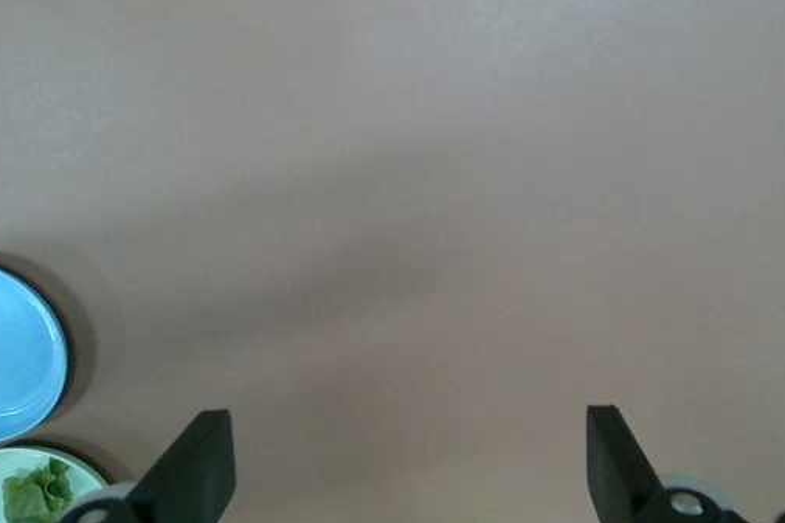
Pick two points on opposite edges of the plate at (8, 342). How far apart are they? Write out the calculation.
Physical size ≈ 17.3 cm
Edges: (10, 275), (10, 438)
Size in pixels = 438 - 275 = 163 px
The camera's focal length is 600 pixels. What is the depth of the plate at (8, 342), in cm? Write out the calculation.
Distance from the camera = focal length × physical size / size in pixels = 600 × 17.3 / 163 = 63.7 cm
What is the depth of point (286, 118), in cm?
57.9
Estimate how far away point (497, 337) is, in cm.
62.7
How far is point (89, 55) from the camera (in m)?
0.566
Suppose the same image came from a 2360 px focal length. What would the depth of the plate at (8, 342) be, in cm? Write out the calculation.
Distance from the camera = focal length × physical size / size in pixels = 2360 × 17.3 / 163 = 250.5 cm
